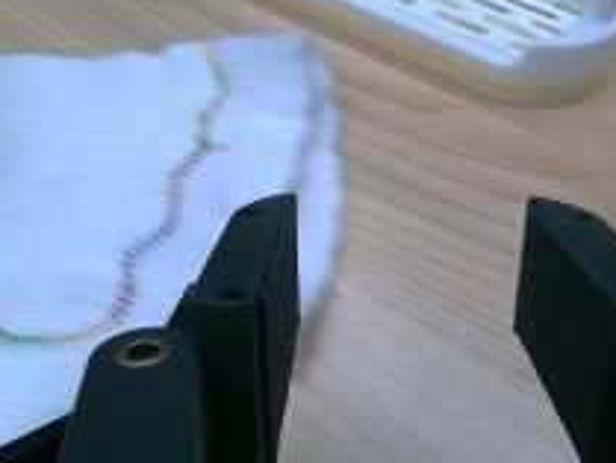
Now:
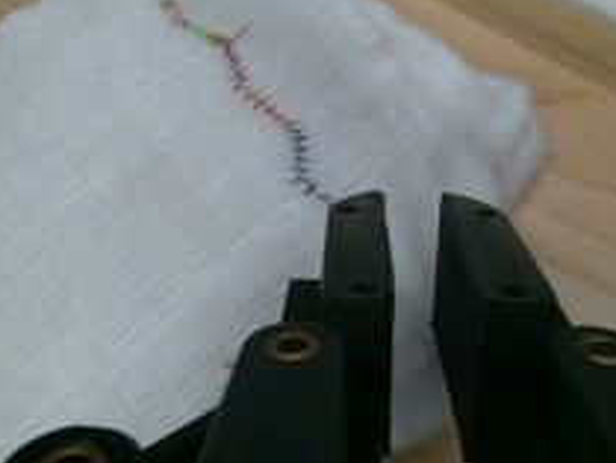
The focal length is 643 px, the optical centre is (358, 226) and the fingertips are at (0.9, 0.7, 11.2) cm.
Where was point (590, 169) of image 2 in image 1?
[461, 148]
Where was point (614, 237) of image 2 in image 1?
[475, 183]
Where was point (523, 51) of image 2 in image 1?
[416, 82]
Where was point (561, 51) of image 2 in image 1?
[442, 82]
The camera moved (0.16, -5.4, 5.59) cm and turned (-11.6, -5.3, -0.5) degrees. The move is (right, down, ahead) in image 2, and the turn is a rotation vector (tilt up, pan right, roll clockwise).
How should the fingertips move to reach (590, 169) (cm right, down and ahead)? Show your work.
Same point in image 1: (461, 148)
Lens distortion: small
With the camera's turn undone = (461, 148) rotated by (11.6, 5.3, 0.5) degrees = (531, 9)
Shift in y = 9 - 169 = -160 px
Pixels from centre = 9 - 226 = -217 px
Depth = (focal length * move down - pixels from centre * move ahead) / shift = (643 * (-5.4) - (-217) * 5.59) / (-160) = (-3472.2 - (-1213.03)) / (-160) = -2259.17 / (-160) = 14.1 cm
Right of the camera = (x - centre x) * depth / focal length = (590 - 358) * 14.1 / 643 = 5.1 cm
Down from the camera = (y - centre y) * depth / focal length = (169 - 226) * 14.1 / 643 = -1.2 cm
Offset = (right, down, depth) - fingertips = (5.1, -1.2, 14.1) - (0.9, 0.7, 11.2) = (4.2, -1.9, 2.9) cm
If I closed now, would that point be between the fingertips? no
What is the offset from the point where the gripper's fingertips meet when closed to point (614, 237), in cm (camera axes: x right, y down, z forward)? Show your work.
Same point in image 1: (475, 183)
Lens distortion: small
With the camera's turn undone = (475, 183) rotated by (11.6, 5.3, 0.5) degrees = (544, 47)
Shift in y = 47 - 237 = -190 px
Pixels from centre = 47 - 226 = -179 px
Depth = (focal length * move down - pixels from centre * move ahead) / shift = (643 * (-5.4) - (-179) * 5.59) / (-190) = (-3472.2 - (-1000.61)) / (-190) = -2471.59 / (-190) = 13.0 cm
Right of the camera = (x - centre x) * depth / focal length = (614 - 358) * 13.0 / 643 = 5.2 cm
Down from the camera = (y - centre y) * depth / focal length = (237 - 226) * 13.0 / 643 = 0.2 cm
Offset = (right, down, depth) - fingertips = (5.2, 0.2, 13.0) - (0.9, 0.7, 11.2) = (4.3, -0.5, 1.8) cm
If I closed now, would that point be between the fingertips? no
